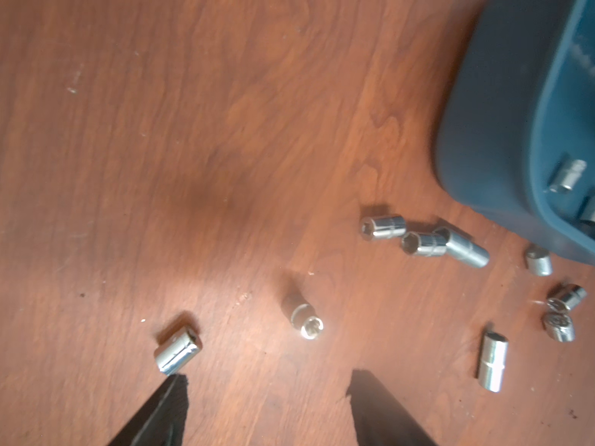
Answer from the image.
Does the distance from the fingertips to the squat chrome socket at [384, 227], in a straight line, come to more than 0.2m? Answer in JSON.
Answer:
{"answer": false}
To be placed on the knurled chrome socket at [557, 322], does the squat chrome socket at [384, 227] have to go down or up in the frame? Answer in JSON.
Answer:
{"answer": "down"}
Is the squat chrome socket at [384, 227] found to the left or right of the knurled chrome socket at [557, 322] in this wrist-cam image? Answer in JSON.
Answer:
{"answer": "left"}
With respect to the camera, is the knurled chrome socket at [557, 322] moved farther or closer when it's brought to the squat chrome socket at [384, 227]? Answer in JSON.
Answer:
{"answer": "closer"}
